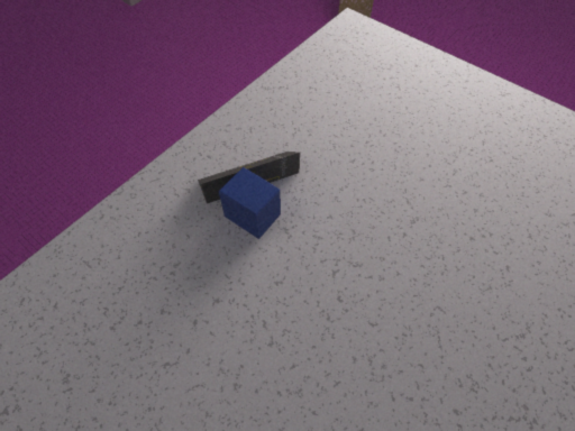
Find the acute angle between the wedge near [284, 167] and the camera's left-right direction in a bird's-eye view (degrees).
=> ~23°.
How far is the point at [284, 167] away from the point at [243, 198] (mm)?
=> ~93mm.
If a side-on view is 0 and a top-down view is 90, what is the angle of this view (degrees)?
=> ~58°.
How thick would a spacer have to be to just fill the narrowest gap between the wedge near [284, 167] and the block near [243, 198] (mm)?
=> ~5mm.
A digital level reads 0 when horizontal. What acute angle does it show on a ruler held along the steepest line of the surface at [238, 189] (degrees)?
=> ~0°.
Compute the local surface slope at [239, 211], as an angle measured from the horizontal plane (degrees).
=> ~89°.
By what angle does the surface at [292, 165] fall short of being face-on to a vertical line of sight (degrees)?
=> ~90°.
